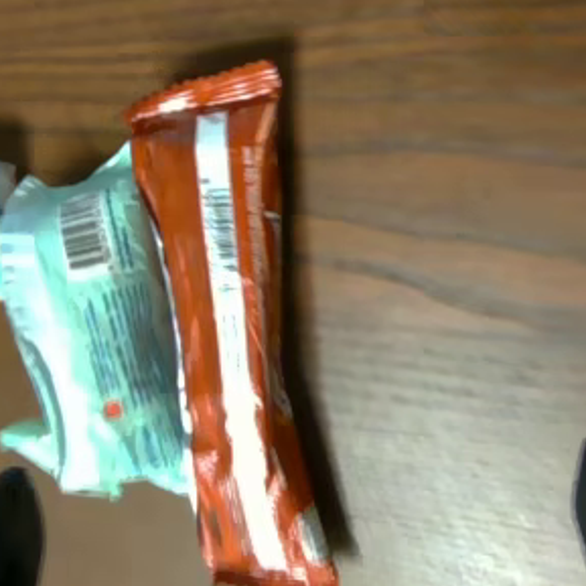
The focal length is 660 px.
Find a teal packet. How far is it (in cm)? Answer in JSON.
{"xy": [65, 252], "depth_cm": 20.7}
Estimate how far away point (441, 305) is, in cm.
19.6
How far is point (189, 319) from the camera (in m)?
0.204
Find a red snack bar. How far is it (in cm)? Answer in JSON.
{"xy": [205, 122], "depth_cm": 19.5}
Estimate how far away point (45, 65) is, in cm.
24.1
